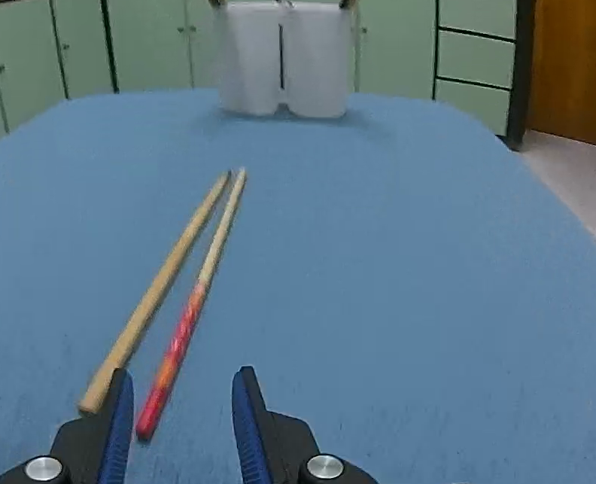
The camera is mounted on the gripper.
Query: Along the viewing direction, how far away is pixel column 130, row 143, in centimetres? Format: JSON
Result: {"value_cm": 42.1}
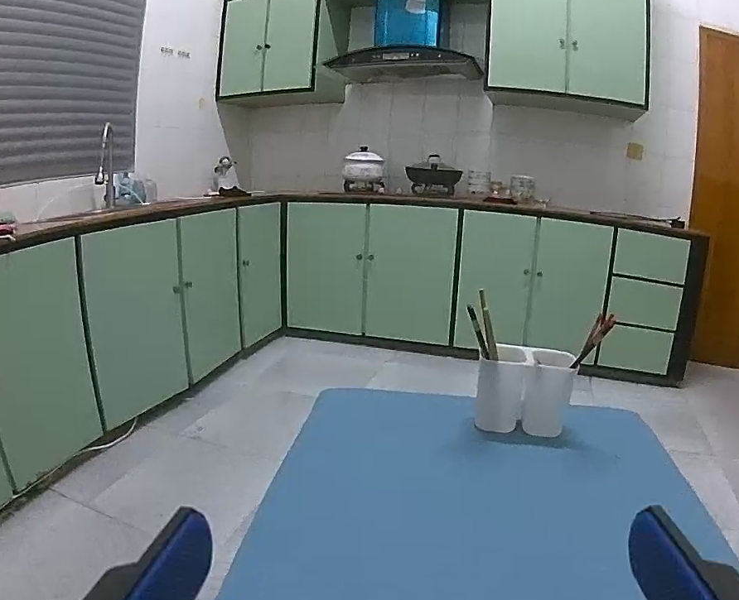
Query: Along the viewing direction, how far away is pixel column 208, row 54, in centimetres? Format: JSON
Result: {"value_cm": 264.3}
